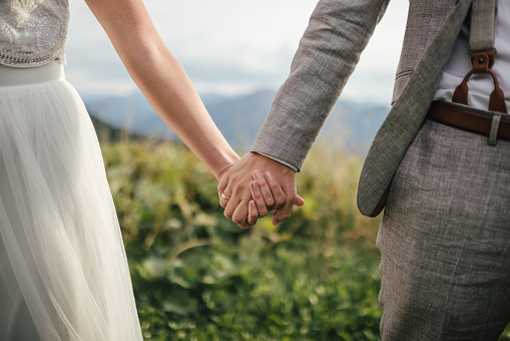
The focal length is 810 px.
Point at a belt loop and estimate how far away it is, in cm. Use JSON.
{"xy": [494, 128], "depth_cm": 148.7}
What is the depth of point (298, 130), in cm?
178.4
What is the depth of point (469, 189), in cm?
152.2
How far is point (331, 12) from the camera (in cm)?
172.5
